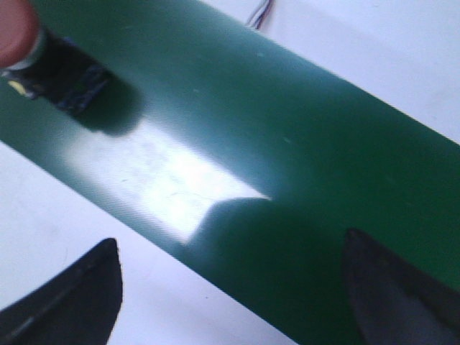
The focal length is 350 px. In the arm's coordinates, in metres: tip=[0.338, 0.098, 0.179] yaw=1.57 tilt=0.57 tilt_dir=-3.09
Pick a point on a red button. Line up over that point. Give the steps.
Red button: pixel (19, 25)
Where the gripper would land: (238, 251)
Offset right in the image ≈ -0.081 m
Offset up in the image ≈ 0.092 m
Image right, in the arm's axes = (cos(yaw), sin(yaw)) = (cos(1.57), sin(1.57)) = (0.001, 1.000)
Image up, in the arm's axes = (-sin(yaw), cos(yaw)) = (-1.000, 0.001)
Move = offset right × image right + offset up × image up = -0.081 × (0.001, 1.000) + 0.092 × (-1.000, 0.001) = (-0.092, -0.081) m
Goal = tip + move = (0.338, 0.098) + (-0.092, -0.081) = (0.246, 0.017) m
Length of the move = √((-0.092)² + (-0.081)²) = 0.123 m
Lined up before the move (within 0.02 m)? 0.123 ≥ 0.02, so no
